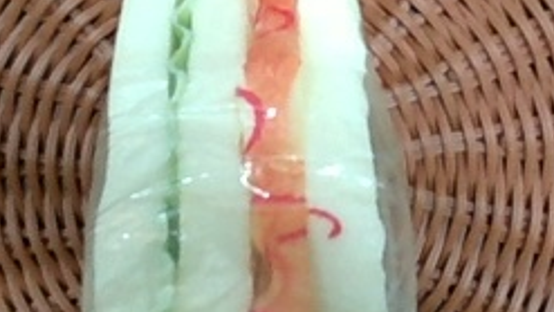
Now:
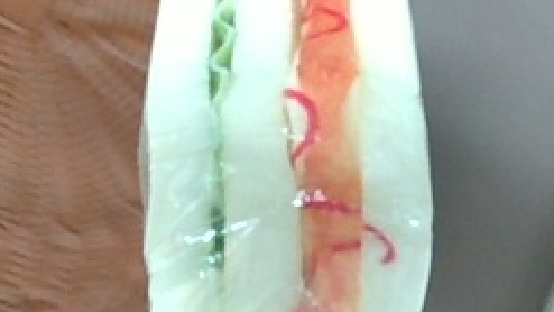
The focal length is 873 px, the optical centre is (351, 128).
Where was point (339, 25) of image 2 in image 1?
moved
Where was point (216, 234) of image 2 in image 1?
moved
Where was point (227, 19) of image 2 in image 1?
moved
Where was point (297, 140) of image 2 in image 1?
moved
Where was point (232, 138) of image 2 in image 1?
moved
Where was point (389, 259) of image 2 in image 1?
moved
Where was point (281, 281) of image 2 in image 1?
moved
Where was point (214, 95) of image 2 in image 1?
moved
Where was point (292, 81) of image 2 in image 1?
moved
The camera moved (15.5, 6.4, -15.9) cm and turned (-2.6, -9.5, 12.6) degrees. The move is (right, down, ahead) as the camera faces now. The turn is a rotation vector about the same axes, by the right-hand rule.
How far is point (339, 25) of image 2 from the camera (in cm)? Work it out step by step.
In image 1: it moved, so can't triangulate
Depth by eye ≈ 15.5 cm
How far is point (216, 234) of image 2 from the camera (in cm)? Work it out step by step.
In image 1: it moved, so can't triangulate
Depth by eye ≈ 14.1 cm
